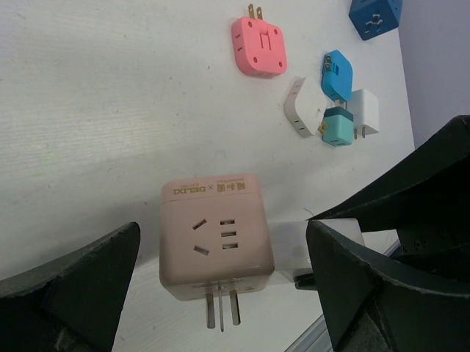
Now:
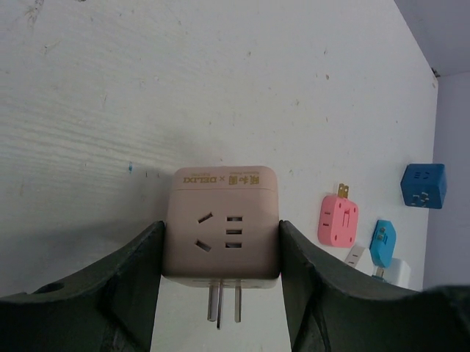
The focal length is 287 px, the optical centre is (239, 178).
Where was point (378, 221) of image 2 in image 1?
[325, 54]
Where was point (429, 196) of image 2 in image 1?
[382, 16]
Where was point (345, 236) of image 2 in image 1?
[270, 59]
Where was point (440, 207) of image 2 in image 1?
[397, 25]
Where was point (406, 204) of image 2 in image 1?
[363, 38]
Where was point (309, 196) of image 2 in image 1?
[208, 20]
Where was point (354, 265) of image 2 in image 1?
[296, 94]
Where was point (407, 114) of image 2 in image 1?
out of view
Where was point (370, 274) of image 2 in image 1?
[325, 108]
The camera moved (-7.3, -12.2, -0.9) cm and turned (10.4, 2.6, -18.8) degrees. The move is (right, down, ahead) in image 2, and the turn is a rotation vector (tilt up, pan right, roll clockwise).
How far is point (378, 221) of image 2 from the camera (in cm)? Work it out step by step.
Same point in image 1: (325, 54)
Lens distortion: small
Corrected for the turn = (325, 54) rotated by (-10.4, -2.6, 18.8) degrees = (332, 142)
Shift in y = 142 - 221 = -79 px
Pixels from centre = 142 - 178 = -36 px
Depth = (focal length · move down - pixels from centre · move ahead) / shift = (287 · (-12.2) - (-36) · (-0.9)) / (-79) = (-3501.4 - 32.4) / (-79) = -3533.8 / (-79) = 44.7 cm
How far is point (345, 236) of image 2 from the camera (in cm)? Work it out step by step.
Same point in image 1: (270, 59)
Lens distortion: small
Corrected for the turn = (270, 59) rotated by (-10.4, -2.6, 18.8) degrees = (282, 129)
Shift in y = 129 - 236 = -107 px
Pixels from centre = 129 - 178 = -49 px
Depth = (focal length · move down - pixels from centre · move ahead) / shift = (287 · (-12.2) - (-49) · (-0.9)) / (-107) = (-3501.4 - 44.1) / (-107) = -3545.5 / (-107) = 33.1 cm
